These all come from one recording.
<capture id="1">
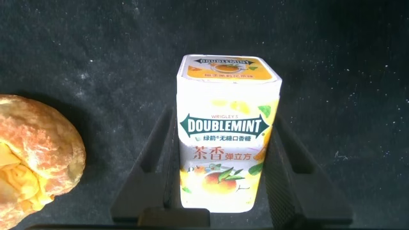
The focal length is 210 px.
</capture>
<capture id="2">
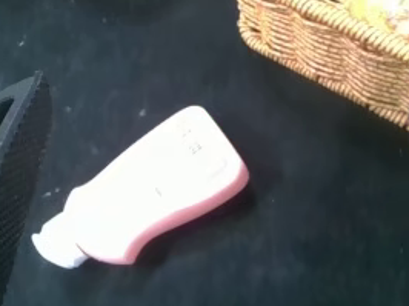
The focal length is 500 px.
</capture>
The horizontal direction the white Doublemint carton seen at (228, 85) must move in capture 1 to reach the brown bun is left.
